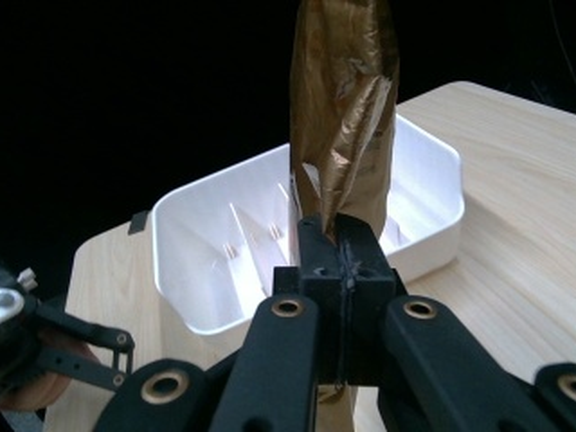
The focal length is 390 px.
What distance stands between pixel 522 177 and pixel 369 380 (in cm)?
37.5

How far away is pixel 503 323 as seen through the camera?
26.8 centimetres

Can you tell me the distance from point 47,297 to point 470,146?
1.28 m

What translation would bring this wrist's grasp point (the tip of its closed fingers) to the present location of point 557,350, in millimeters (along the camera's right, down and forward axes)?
(160, 78, 131)

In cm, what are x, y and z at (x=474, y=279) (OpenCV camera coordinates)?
(14.5, 5.0, 30.2)

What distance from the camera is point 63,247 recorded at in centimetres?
113.4

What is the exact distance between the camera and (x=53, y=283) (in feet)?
3.92

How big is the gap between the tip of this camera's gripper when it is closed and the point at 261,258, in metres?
0.27

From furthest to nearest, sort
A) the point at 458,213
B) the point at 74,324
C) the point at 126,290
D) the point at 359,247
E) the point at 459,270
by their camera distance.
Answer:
the point at 126,290 → the point at 459,270 → the point at 458,213 → the point at 74,324 → the point at 359,247

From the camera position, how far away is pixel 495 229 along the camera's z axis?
0.34 m

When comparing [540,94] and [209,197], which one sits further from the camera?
[540,94]

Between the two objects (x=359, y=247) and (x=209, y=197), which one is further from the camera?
(x=209, y=197)

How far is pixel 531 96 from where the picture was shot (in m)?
1.24

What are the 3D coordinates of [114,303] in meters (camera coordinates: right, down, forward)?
(-0.180, 0.090, 0.405)

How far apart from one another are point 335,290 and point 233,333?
210 mm

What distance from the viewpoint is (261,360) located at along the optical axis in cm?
5.7

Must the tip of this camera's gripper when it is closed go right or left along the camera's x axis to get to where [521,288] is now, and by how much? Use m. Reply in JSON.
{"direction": "right", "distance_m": 0.162}

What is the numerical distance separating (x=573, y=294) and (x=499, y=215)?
9.8cm

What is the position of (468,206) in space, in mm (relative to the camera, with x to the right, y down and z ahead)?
(172, -9, 371)

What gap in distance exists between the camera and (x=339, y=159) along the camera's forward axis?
0.09m

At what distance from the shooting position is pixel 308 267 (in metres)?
0.08

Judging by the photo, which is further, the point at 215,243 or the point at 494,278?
the point at 215,243

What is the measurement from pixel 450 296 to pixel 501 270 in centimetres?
4.6

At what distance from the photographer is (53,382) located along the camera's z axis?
243mm

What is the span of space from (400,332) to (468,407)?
1.8cm

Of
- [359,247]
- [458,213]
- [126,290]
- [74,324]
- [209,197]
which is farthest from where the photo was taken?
[126,290]

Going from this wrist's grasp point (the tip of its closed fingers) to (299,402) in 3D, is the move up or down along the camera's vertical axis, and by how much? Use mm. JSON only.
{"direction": "down", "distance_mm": 17}
